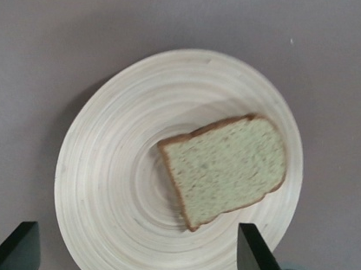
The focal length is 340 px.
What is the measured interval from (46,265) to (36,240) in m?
0.269

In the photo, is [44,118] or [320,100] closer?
[44,118]

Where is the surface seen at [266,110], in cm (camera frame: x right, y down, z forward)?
(10.4, -3.1, 41.8)

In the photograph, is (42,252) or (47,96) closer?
(47,96)

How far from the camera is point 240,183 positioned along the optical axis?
1.362 feet

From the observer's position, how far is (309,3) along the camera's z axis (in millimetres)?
454

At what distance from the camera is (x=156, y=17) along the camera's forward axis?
1.255 feet

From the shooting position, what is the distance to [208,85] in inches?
15.32

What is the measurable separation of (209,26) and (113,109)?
16.2cm

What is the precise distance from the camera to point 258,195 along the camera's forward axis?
425 millimetres

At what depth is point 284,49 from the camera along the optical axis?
452mm

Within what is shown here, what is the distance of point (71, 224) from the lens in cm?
35.1

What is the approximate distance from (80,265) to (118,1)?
0.292 meters

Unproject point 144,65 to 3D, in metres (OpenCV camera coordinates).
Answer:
(-0.039, -0.074, 0.353)

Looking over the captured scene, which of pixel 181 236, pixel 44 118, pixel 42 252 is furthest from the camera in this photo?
pixel 181 236

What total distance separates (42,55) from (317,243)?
0.465m

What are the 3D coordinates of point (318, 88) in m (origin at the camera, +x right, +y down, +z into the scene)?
(0.193, -0.066, 0.481)

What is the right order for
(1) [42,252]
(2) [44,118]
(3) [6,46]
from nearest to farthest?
(3) [6,46], (2) [44,118], (1) [42,252]

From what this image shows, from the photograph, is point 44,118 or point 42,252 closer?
point 44,118

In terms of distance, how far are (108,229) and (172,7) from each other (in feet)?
0.877

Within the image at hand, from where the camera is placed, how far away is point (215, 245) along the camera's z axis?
17.24 inches

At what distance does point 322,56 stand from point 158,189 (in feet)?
0.962

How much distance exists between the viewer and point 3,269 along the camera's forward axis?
0.117 m
